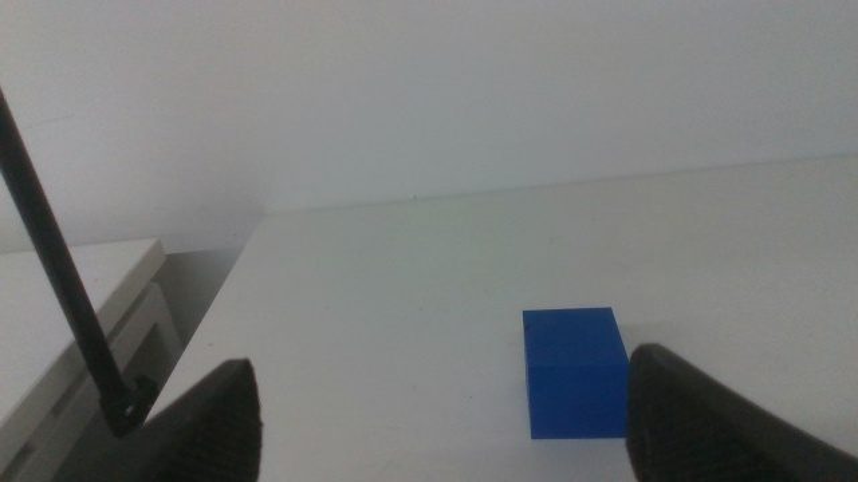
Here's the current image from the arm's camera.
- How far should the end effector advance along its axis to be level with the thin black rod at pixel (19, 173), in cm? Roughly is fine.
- About 27 centimetres.
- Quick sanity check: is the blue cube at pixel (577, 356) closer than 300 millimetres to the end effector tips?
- Yes.
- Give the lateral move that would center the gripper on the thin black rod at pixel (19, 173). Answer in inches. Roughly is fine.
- 10 inches left.
